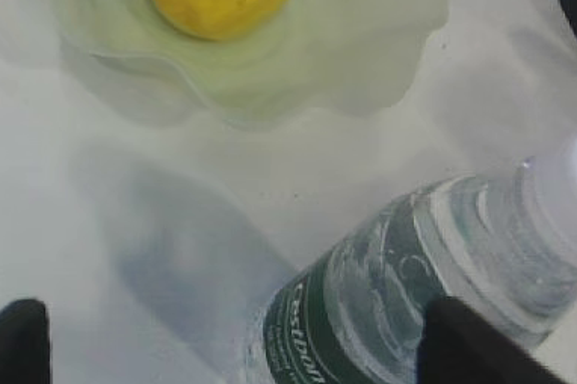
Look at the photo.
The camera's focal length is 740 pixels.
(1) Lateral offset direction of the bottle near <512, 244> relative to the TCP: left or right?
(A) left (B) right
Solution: B
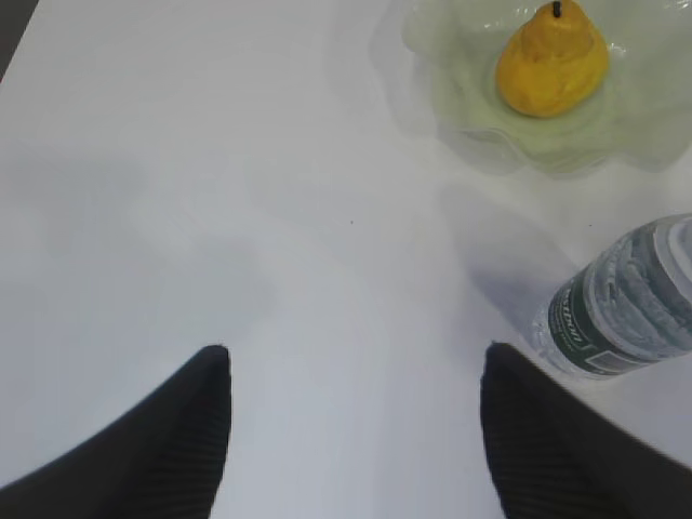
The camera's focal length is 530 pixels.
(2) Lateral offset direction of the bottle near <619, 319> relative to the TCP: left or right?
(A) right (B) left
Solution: A
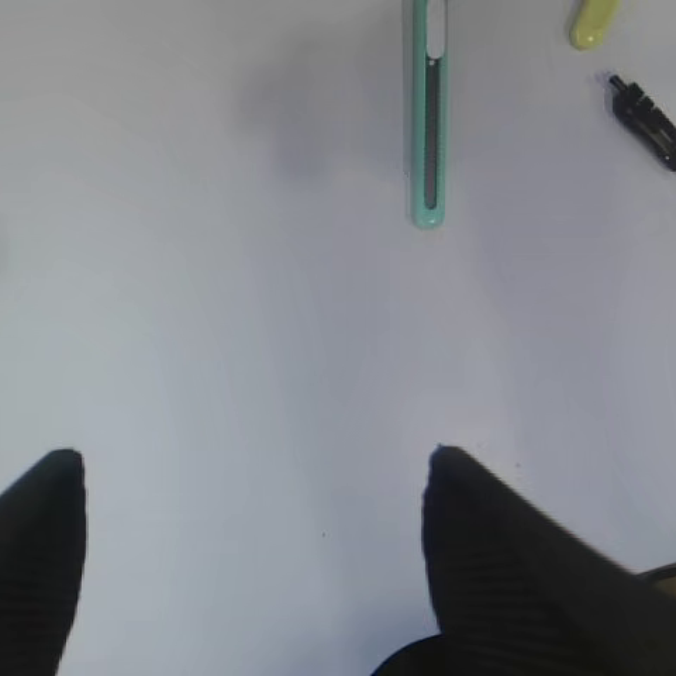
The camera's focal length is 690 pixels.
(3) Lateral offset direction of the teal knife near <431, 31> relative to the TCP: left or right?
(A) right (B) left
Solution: A
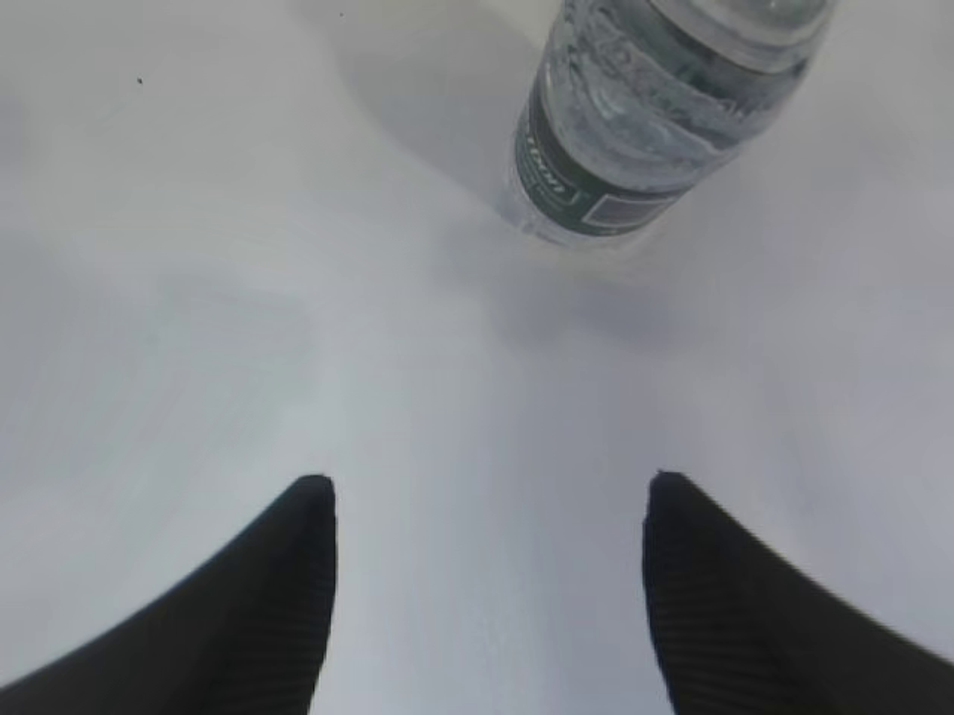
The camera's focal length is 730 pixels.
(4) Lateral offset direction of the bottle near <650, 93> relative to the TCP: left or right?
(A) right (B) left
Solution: A
